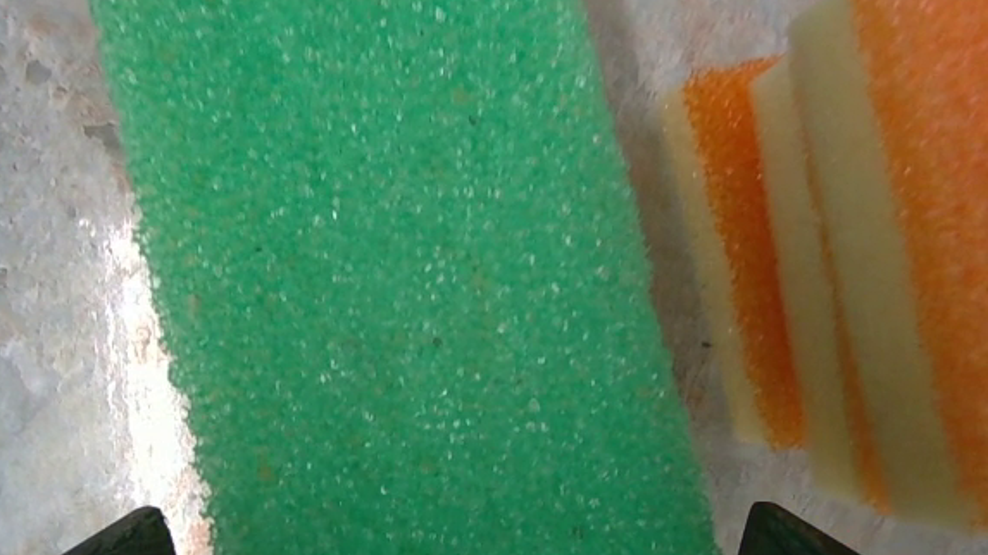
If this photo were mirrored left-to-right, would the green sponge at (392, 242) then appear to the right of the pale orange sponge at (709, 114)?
yes
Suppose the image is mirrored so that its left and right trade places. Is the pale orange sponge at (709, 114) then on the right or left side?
left
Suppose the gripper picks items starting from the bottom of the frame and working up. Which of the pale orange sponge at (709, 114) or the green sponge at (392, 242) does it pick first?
the green sponge
